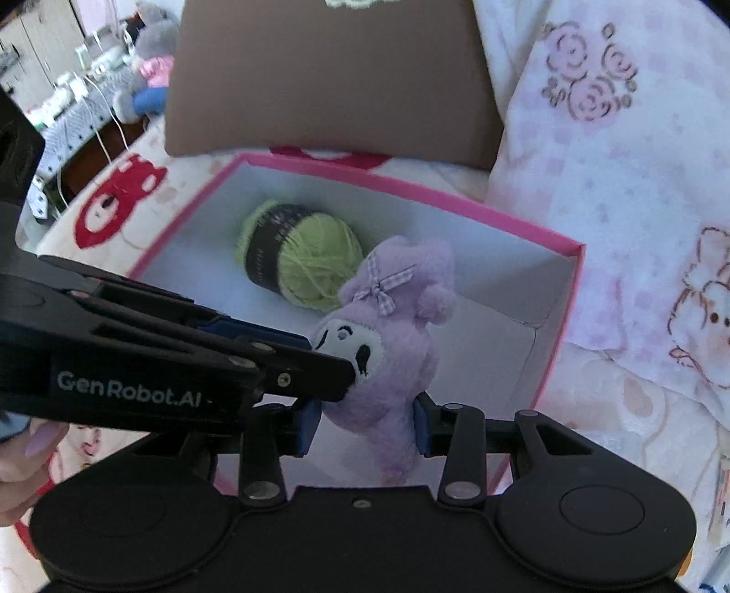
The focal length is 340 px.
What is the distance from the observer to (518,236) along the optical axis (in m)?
0.17

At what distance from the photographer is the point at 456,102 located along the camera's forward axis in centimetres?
24.7

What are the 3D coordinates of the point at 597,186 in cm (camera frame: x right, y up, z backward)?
(15.1, 8.4, -16.7)

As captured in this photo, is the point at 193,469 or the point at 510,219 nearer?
the point at 193,469

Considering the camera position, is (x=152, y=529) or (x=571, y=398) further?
(x=571, y=398)

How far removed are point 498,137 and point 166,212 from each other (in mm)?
438

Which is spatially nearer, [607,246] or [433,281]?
[433,281]

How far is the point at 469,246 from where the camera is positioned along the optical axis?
20.7cm

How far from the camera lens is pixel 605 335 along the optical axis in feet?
0.66

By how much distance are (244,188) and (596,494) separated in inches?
12.37

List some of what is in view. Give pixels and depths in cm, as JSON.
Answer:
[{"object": "brown cushion", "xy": [329, 78], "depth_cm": 29.0}]

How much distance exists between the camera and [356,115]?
30.9 centimetres

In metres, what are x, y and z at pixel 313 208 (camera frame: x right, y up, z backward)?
(-0.039, 0.090, -0.270)

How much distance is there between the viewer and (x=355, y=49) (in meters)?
0.25

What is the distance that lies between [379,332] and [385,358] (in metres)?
0.01

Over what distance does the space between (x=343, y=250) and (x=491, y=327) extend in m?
0.13

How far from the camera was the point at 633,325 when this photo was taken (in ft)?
0.59

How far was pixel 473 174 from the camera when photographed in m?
0.32
